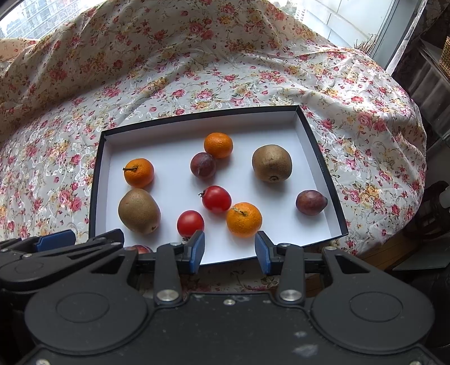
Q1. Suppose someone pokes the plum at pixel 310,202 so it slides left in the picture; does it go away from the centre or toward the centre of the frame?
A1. toward the centre

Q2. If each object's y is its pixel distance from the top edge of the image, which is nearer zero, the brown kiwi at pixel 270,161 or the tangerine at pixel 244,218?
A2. the brown kiwi

